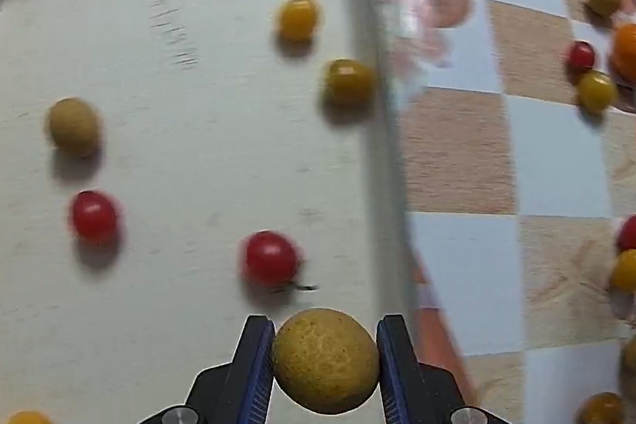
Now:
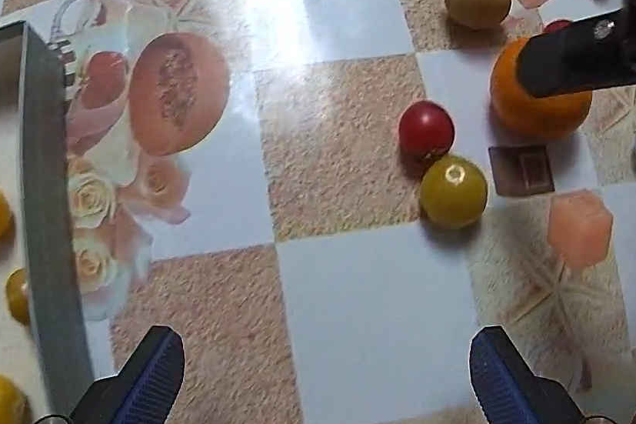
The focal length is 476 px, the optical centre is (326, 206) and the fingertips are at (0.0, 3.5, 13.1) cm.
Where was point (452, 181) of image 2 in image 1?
[601, 83]
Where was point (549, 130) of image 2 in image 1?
out of view
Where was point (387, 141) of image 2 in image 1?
[557, 60]
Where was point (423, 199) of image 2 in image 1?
[579, 92]
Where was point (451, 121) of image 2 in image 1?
[596, 55]
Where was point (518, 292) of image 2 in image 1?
[623, 161]
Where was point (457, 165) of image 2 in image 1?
[602, 76]
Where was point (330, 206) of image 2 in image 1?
[531, 83]
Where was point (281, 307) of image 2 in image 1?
[507, 131]
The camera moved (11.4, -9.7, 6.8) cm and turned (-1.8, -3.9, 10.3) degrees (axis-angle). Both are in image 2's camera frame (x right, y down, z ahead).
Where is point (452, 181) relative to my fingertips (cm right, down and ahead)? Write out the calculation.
Same point in image 1: (601, 83)
Lens distortion: too large to triangulate
Depth by eye ≈ 14.7 cm
Right of the camera = (x − centre x) × depth ÷ focal length = (452 − 326) × 14.7 ÷ 476 = 3.9 cm
Down from the camera = (y − centre y) × depth ÷ focal length = (181 − 206) × 14.7 ÷ 476 = -0.8 cm
From the fingertips = (right, down, depth) − fingertips = (3.9, -0.8, 14.7) − (0.0, 3.5, 13.1) = (3.9, -4.3, 1.6) cm
Would the fingertips close on that exact spot? no
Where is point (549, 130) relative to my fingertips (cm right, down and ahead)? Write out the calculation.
Same point in image 1: out of view, so can't triangulate
Depth by eye ≈ 15.1 cm
Right of the camera ≈ 7.8 cm
Down from the camera ≈ -2.7 cm
From the fingertips = (right, down, depth) − fingertips = (7.8, -2.7, 15.1) − (0.0, 3.5, 13.1) = (7.8, -6.2, 2.0) cm
Would the fingertips close on that exact spot? no
